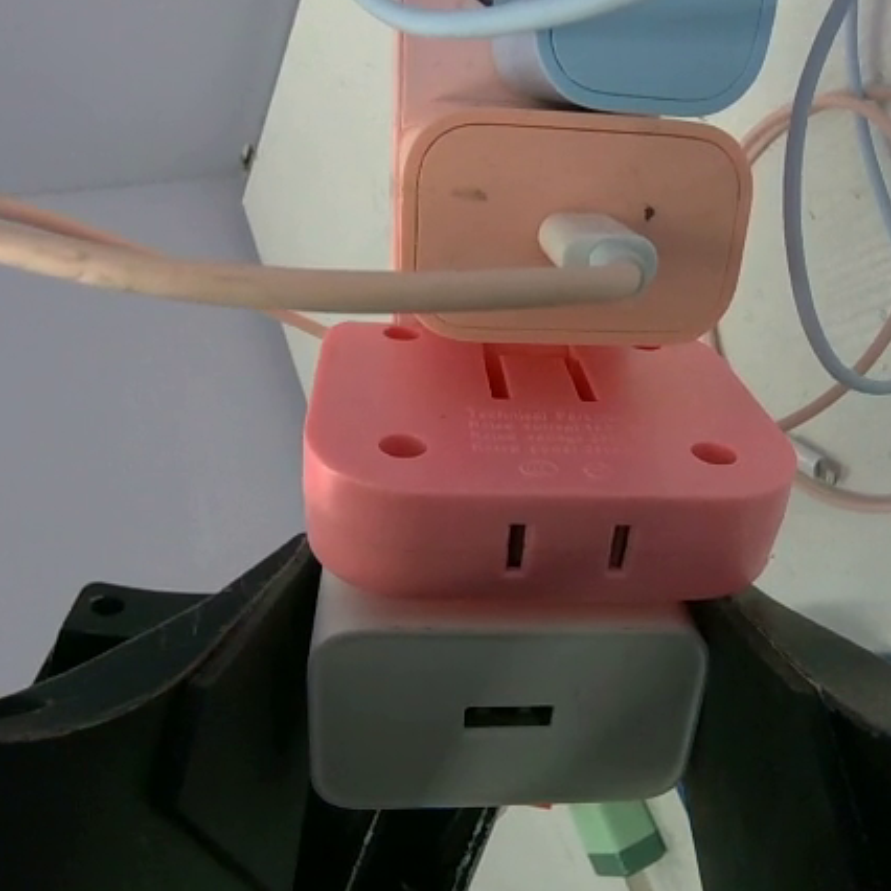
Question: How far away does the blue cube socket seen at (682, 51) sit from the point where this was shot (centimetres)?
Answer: I'd estimate 9.2 centimetres.

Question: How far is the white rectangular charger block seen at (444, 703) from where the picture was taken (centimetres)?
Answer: Roughly 10.7 centimetres.

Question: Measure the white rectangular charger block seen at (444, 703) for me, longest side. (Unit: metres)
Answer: I'd say 0.052 metres.

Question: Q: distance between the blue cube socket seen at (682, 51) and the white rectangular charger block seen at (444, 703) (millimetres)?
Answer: It's about 84 millimetres.

